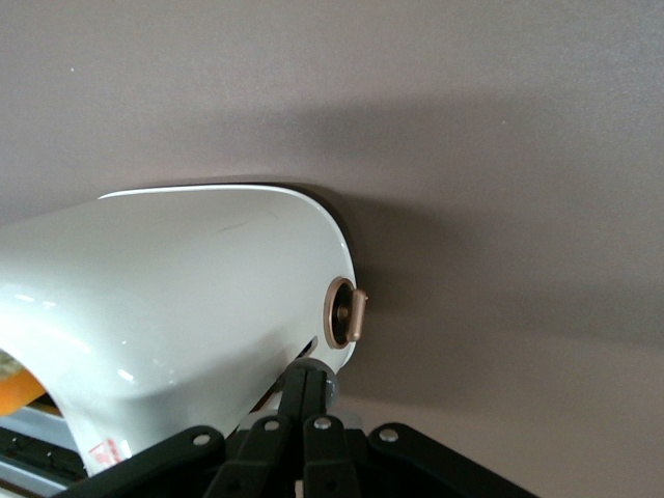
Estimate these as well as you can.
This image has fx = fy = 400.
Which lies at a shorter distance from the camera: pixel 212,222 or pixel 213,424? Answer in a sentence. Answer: Pixel 213,424 is nearer the lens.
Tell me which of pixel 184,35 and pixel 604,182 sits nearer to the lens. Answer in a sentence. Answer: The closer one is pixel 604,182.
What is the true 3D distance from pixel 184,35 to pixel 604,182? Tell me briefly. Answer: Close to 0.255m.
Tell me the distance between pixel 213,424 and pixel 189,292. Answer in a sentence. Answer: It comes to 0.047m.
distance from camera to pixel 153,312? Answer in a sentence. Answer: It's roughly 0.134m from the lens.
